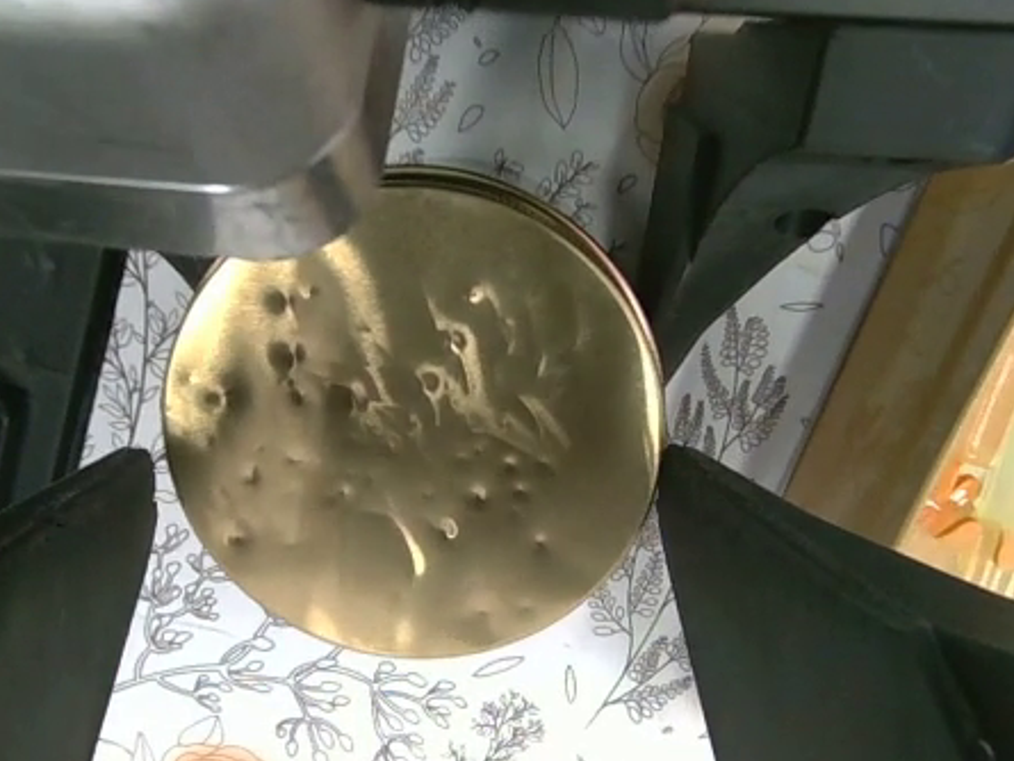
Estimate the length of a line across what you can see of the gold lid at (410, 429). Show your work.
True size ~ 8.0 cm
Edges: (204, 540), (636, 309)
Apparent size = sqrt((636 - 204)**2 + (540 - 309)**2) = 490 px
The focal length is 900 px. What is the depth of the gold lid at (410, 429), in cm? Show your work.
Distance = focal length * true size / apparent size = 900 * 8.0 / 490 = 14.7 cm
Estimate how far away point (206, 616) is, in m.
0.239
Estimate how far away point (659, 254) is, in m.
0.171
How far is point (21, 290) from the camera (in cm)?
22.7
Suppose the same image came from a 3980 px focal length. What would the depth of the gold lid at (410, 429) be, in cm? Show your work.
Distance = focal length * true size / apparent size = 3980 * 8.0 / 490 = 65.0 cm
